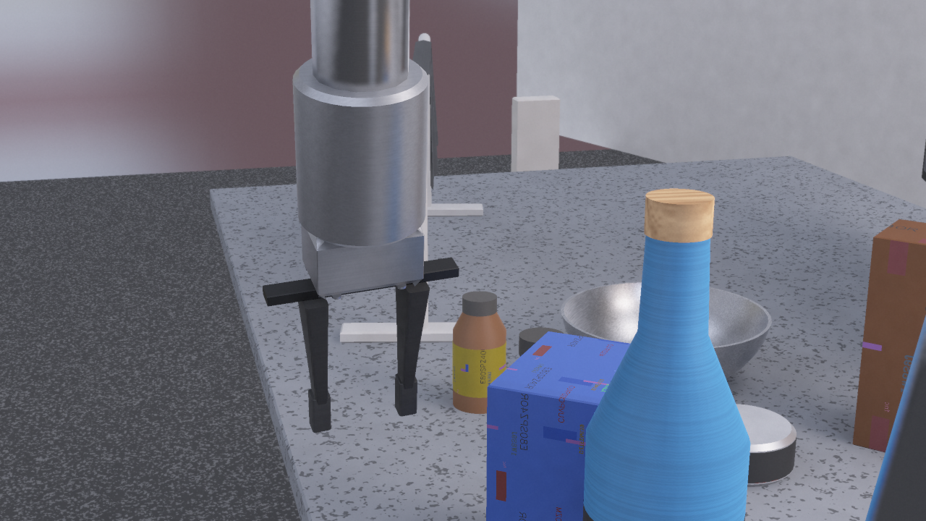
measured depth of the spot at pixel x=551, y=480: 65 cm.
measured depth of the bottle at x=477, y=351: 104 cm.
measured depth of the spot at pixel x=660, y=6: 528 cm.
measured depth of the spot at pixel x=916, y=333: 94 cm.
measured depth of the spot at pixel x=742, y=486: 56 cm.
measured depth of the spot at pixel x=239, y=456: 257 cm.
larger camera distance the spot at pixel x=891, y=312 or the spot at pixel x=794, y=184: The spot at pixel x=794, y=184.
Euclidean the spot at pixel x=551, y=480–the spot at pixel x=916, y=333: 43 cm.
